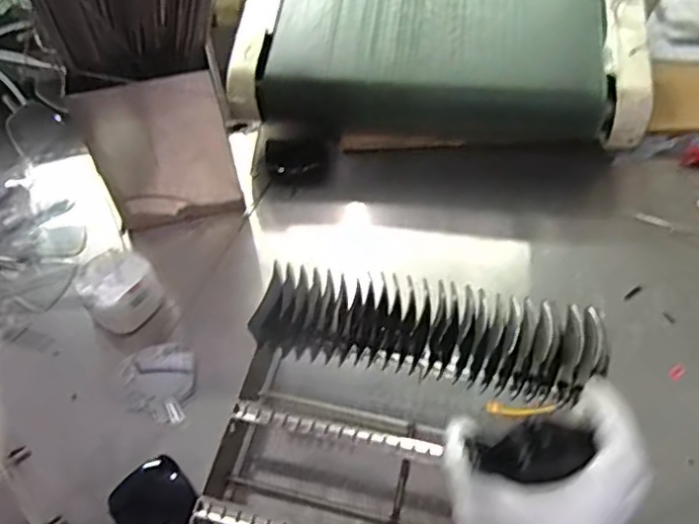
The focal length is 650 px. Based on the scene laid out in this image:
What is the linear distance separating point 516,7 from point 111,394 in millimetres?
660

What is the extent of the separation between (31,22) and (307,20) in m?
0.385

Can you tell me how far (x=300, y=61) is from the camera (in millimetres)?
795

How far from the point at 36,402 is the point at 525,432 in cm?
50.9

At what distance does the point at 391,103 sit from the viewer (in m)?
0.802

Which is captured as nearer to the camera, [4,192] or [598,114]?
[598,114]

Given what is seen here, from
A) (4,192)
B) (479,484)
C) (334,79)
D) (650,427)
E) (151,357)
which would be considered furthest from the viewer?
(4,192)

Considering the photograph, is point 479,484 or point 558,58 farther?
point 558,58

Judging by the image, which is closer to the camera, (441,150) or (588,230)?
(588,230)

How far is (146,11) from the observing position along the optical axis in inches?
25.52

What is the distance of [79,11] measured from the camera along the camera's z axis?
0.624m

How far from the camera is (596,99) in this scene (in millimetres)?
753

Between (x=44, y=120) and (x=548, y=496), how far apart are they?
0.856 metres

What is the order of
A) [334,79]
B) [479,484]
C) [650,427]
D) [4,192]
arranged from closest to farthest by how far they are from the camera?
[479,484], [650,427], [334,79], [4,192]

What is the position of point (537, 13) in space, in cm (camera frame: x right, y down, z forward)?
(23.0, -30.6, 80.6)

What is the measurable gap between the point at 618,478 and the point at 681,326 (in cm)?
39.3

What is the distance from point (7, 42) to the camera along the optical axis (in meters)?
0.859

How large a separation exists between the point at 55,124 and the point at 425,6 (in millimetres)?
543

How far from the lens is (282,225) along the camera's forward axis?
805 mm

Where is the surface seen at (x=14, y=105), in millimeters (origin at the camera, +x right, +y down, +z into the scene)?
(-471, -220, 887)

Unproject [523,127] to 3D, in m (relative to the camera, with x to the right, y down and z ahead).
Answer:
(0.211, -0.164, 0.798)

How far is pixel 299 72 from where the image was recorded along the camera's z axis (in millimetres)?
794

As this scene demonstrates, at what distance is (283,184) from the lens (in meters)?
0.808
